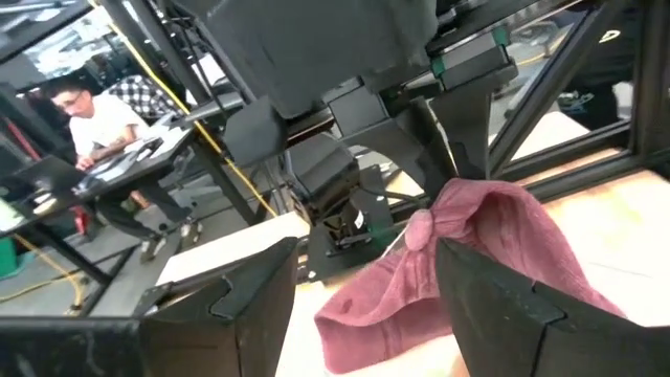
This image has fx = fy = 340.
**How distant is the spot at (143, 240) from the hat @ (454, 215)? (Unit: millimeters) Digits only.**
3333

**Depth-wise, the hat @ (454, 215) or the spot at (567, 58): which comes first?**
hat @ (454, 215)

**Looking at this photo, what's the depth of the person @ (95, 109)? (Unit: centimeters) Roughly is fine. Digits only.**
264

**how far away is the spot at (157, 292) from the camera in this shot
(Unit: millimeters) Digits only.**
578

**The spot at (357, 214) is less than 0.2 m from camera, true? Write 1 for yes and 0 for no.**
0

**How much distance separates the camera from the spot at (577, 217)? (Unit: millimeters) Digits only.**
366

